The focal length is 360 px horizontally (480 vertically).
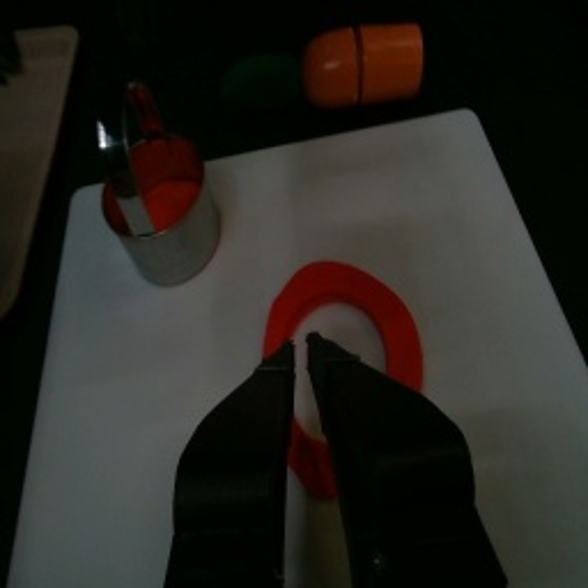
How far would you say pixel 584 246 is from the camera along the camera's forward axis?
0.202 meters

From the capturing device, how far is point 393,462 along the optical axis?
0.071 meters

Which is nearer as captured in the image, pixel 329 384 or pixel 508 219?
pixel 329 384

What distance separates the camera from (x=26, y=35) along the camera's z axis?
1.040 feet

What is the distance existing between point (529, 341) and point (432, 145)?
0.363 ft

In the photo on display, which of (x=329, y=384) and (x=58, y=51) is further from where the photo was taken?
(x=58, y=51)

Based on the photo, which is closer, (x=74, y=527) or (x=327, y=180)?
(x=74, y=527)

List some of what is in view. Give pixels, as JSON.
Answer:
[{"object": "flat red dough ring", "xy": [347, 281]}]

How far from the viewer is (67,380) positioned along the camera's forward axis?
0.192 m

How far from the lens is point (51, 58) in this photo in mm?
313

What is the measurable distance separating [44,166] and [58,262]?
2.41 inches

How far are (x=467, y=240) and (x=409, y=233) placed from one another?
33mm

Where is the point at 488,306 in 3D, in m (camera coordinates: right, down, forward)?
(0.103, 0.005, 0.189)

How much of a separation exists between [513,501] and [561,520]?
0.063 ft

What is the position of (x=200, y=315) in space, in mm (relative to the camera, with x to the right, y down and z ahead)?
(-52, 9, 200)

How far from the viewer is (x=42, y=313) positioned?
0.214m

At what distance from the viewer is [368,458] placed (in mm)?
76

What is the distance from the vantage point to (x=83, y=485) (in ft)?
0.558
